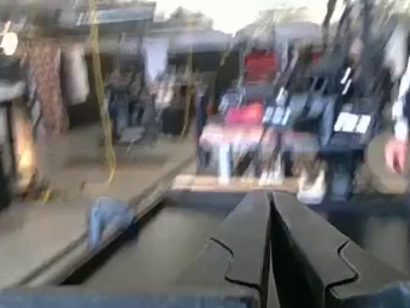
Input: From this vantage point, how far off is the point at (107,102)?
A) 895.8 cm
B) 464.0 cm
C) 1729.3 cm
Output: B) 464.0 cm
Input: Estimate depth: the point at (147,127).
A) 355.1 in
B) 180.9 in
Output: B) 180.9 in
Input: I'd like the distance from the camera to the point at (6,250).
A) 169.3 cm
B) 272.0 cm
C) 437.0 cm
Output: B) 272.0 cm
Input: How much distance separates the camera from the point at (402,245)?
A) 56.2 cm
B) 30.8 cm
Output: A) 56.2 cm
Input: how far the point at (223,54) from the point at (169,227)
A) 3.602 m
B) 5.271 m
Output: A) 3.602 m
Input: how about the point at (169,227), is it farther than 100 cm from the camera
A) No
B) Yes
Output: A) No
